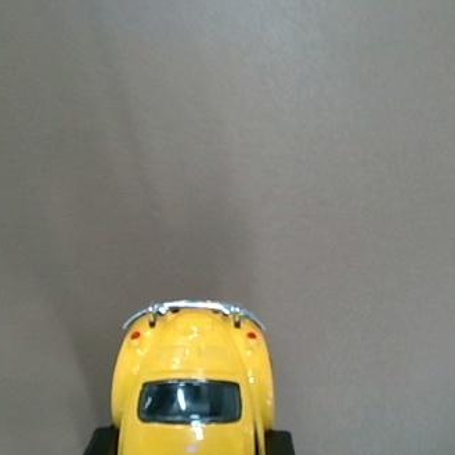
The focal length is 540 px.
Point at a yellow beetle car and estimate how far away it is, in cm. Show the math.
Pixel: (192, 387)
Opposite edges: (118, 448), (263, 448)
Apparent size = 263 - 118 = 145 px
True size ≈ 3.9 cm
Distance = focal length · true size / apparent size = 540 · 3.9 / 145 = 14.5 cm
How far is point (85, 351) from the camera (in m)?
0.205
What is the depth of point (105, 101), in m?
0.198
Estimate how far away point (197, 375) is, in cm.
14.0
